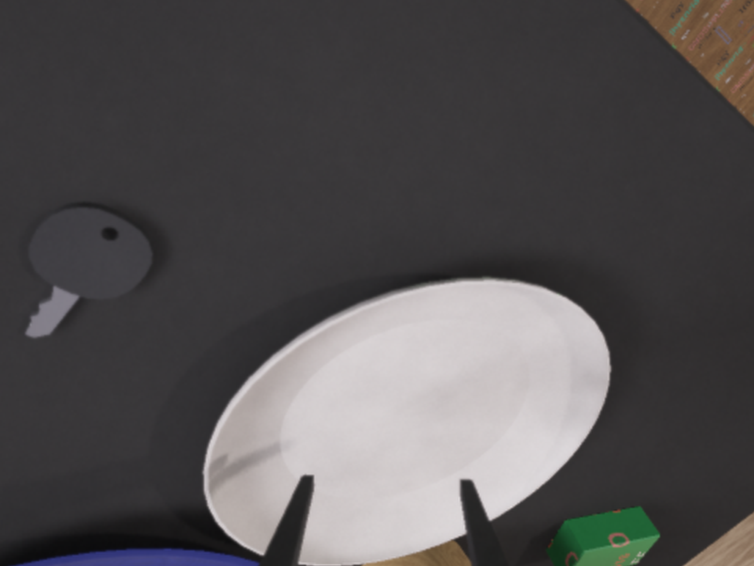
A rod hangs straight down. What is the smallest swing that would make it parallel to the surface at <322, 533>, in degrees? about 64°
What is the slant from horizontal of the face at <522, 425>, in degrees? about 16°
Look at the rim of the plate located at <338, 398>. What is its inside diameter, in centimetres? about 15.6 centimetres
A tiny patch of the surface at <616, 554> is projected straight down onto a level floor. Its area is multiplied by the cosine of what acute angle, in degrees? about 1°
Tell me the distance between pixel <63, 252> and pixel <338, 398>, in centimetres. about 10.2 centimetres
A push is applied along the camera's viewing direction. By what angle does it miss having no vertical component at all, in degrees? about 50°
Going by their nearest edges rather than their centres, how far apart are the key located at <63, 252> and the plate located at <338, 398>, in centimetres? about 4.2 centimetres
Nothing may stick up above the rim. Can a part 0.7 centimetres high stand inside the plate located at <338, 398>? yep
